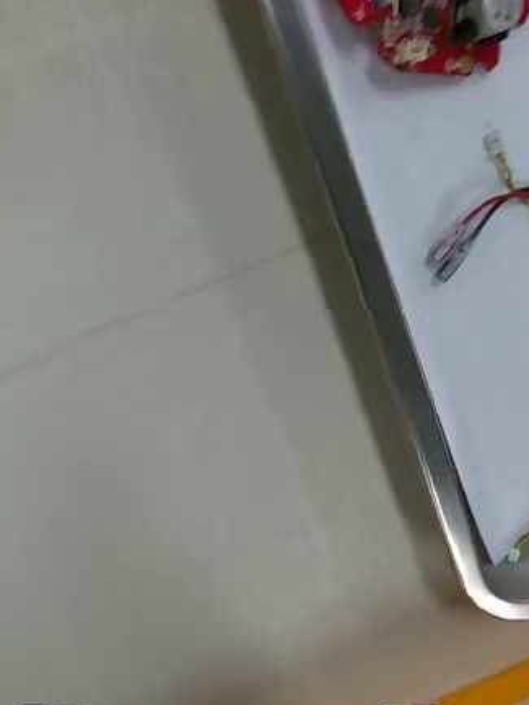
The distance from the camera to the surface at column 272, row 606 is two hundred eighty-three millimetres.
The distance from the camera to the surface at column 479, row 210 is two hundred seventy millimetres.
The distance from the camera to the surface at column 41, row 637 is two hundred fifty-eight millimetres.
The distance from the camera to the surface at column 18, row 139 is two hundred twenty-four millimetres.
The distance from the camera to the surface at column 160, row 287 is two hundred forty-six millimetres.
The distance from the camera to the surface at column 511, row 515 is three hundred four millimetres.
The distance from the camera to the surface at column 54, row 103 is two hundred twenty-six millimetres.
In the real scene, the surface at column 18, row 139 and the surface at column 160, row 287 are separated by seventy millimetres, point to point.
